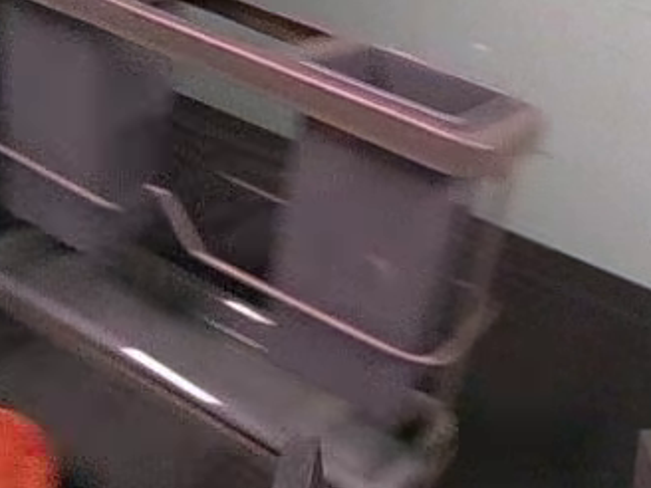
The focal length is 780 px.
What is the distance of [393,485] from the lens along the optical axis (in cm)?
30.6

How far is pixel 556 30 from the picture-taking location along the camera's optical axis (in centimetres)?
76.7

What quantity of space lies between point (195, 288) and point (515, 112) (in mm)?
203

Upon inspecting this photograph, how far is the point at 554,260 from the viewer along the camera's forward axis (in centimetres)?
51.4

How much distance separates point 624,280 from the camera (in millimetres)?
502

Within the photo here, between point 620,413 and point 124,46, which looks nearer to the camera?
point 124,46

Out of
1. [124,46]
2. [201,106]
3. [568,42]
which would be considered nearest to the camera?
[124,46]

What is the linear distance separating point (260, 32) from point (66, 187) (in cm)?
10.1

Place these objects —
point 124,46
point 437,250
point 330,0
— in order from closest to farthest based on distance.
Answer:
point 437,250
point 124,46
point 330,0

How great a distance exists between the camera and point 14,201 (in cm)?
37.4

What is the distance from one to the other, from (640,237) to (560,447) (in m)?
0.51

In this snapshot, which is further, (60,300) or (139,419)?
(60,300)

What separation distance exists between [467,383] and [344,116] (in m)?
0.19

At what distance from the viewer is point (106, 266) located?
405 millimetres

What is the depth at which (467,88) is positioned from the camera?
0.28m

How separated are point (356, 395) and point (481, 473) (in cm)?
8.3

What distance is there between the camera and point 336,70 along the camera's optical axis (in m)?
0.28

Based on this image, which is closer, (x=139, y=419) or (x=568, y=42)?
(x=139, y=419)

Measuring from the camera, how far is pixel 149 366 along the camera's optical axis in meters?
0.35

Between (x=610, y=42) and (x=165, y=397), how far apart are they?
0.59m

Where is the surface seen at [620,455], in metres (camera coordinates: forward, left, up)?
(0.363, -0.139, -0.100)

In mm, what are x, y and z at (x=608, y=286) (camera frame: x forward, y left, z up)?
(493, -183, -28)

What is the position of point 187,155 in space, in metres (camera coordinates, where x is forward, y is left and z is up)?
(0.562, 0.095, 0.063)
